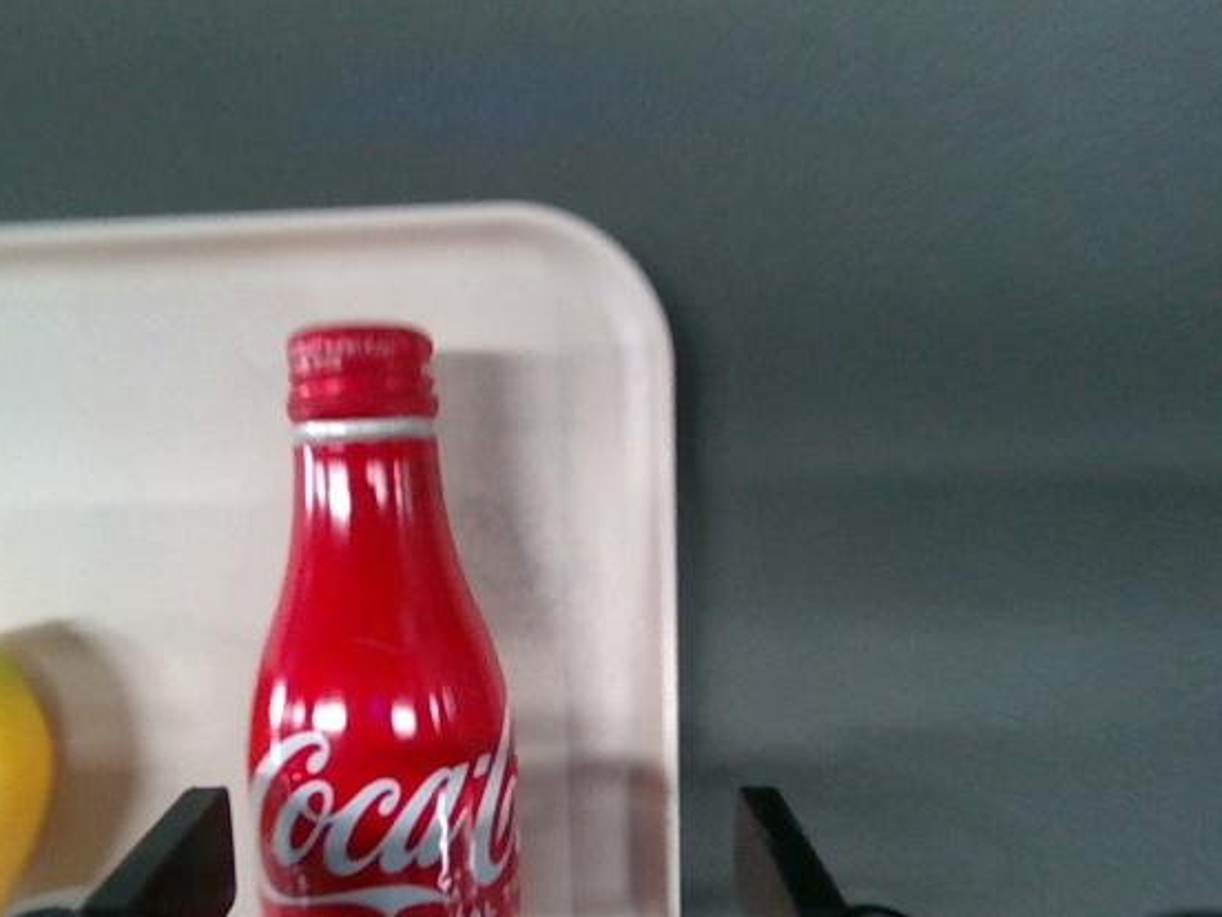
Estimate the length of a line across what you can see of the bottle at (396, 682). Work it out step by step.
Real size ≈ 4.4 cm
Opposite edges: (258, 685), (503, 680)
Apparent size = √((503 − 258)² + (685 − 680)²) = 245 px
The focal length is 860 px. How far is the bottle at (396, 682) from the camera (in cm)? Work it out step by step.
Distance from the camera = focal length × real size ÷ apparent size = 860 × 4.4 ÷ 245 = 15.4 cm
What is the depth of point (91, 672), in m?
0.203
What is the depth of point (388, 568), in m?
0.149
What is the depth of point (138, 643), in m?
0.202
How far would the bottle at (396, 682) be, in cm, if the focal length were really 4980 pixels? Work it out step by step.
Distance from the camera = focal length × real size ÷ apparent size = 4980 × 4.4 ÷ 245 = 89.4 cm
